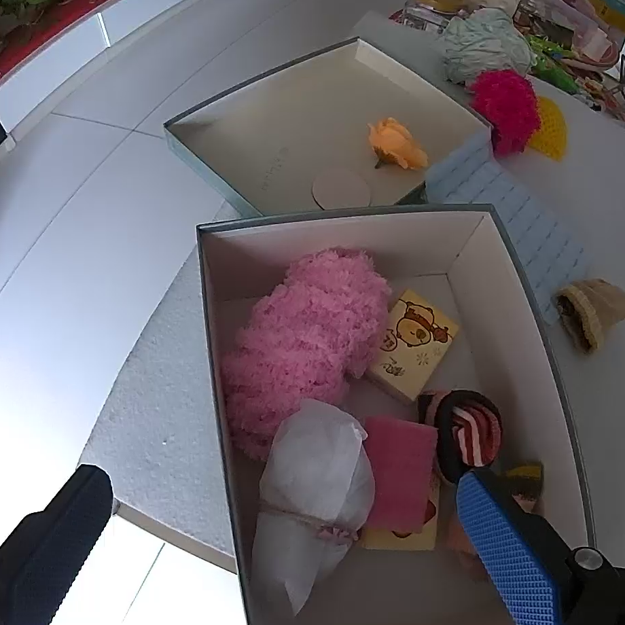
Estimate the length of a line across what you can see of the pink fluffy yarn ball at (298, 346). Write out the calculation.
Actual size ~ 7.6 cm
Opposite edges: (254, 306), (345, 389)
Size in pixels = sqrt((345 - 254)**2 + (389 - 306)**2) = 123 px
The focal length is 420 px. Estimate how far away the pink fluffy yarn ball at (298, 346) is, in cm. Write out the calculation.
Distance = focal length * actual size / size in pixels = 420 * 7.6 / 123 = 26.0 cm
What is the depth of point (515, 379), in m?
0.254
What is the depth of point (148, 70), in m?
1.261
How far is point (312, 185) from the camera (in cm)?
35.7
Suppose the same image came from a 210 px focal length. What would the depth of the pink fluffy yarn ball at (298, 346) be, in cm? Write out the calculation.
Distance = focal length * actual size / size in pixels = 210 * 7.6 / 123 = 13.0 cm
